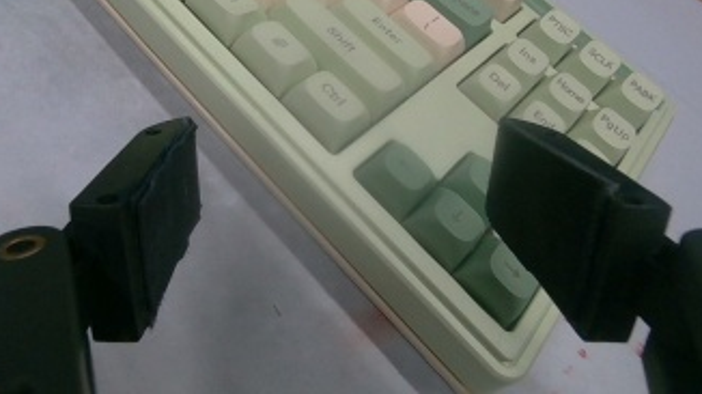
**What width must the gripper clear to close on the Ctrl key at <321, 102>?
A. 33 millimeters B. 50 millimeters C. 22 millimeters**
C

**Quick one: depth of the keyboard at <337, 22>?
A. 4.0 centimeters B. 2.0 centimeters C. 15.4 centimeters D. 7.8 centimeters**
C

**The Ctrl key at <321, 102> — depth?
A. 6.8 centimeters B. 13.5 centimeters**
B

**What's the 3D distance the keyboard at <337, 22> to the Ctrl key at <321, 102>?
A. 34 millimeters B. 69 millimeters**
A

